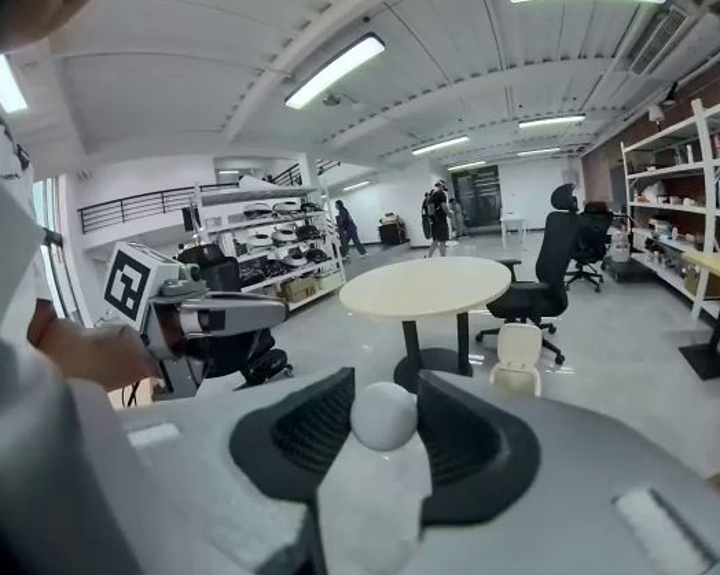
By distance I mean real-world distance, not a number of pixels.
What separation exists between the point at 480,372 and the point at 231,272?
1834 mm

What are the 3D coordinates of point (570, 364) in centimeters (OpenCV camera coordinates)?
(131.1, 52.9, 89.2)

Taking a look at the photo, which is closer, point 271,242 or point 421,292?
point 421,292

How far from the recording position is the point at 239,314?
17.4 centimetres

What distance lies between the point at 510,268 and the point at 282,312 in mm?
1667

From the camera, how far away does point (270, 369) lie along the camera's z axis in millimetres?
1421

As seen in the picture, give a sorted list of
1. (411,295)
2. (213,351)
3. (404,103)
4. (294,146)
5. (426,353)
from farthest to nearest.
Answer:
(294,146) > (404,103) > (426,353) > (411,295) > (213,351)

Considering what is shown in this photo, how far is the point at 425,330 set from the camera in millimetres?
1847

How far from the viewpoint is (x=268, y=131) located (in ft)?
8.052

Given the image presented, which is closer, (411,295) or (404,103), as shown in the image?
(411,295)

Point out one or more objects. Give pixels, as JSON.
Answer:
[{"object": "white ball", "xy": [386, 417]}]

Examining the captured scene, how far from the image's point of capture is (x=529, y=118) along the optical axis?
95.13 inches

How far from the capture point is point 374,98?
2072 millimetres

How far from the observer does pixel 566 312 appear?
1354mm

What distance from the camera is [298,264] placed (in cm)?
294.2

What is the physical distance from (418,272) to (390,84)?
2.397 m

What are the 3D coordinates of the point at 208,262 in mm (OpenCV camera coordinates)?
(-1072, -156, 1308)

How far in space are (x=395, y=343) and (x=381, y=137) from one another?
3.756 meters
